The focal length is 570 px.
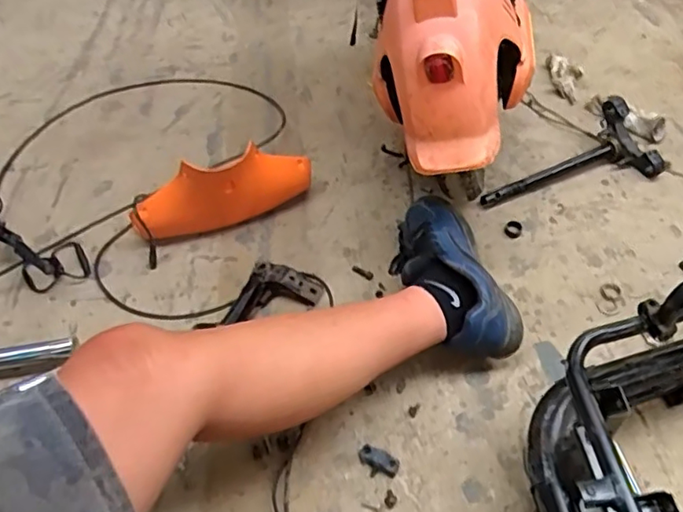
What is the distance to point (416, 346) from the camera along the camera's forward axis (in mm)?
707

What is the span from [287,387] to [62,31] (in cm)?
114.8

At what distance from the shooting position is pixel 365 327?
67.5 cm

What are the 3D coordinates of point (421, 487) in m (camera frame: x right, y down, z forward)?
(0.100, 0.273, 0.707)

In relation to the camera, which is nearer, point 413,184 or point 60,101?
point 413,184

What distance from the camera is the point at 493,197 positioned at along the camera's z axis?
99.8cm

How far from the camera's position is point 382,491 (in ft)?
2.317

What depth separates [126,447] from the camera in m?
0.516

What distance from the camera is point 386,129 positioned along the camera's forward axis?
1.125 meters

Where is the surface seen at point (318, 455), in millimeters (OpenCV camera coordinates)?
(-23, 240, 730)

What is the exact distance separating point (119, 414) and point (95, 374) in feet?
0.130

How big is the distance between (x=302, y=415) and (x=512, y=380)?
0.318m

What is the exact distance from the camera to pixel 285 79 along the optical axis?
127.1 centimetres

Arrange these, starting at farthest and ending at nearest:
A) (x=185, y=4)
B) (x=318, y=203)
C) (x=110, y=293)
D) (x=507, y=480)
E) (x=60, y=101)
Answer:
(x=185, y=4), (x=60, y=101), (x=318, y=203), (x=110, y=293), (x=507, y=480)

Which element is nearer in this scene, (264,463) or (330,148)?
(264,463)

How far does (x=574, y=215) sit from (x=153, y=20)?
1.096 metres

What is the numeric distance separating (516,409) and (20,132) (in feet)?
3.271

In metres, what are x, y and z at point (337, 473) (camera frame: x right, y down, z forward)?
(0.000, 0.257, 0.720)

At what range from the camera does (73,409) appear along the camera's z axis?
495mm

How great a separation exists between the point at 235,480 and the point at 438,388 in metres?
0.281

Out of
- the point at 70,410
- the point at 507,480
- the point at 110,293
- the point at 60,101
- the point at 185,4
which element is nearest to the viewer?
the point at 70,410

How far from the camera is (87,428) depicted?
1.606 feet
